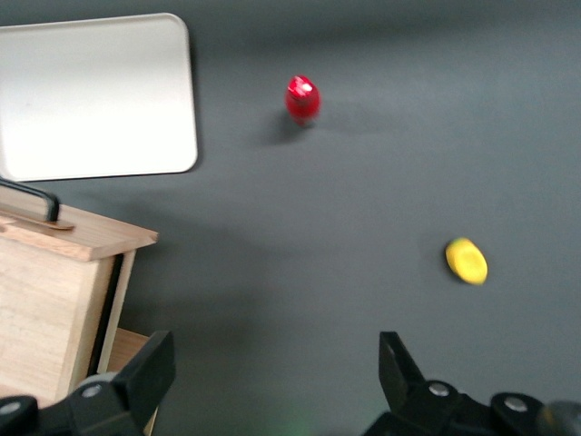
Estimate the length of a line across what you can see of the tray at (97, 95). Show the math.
Real size ≈ 27.1 cm
Opposite edges: (90, 20), (99, 175)
Size in the image = sqrt((99 - 90)^2 + (175 - 20)^2) = 155 px
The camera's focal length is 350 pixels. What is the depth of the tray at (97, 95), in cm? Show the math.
Depth = focal length * real size / size in the image = 350 * 27.1 / 155 = 61.2 cm
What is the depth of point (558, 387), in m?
0.65
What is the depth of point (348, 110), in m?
0.61
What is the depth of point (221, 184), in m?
0.63
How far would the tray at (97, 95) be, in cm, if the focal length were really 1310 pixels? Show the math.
Depth = focal length * real size / size in the image = 1310 * 27.1 / 155 = 229.0 cm
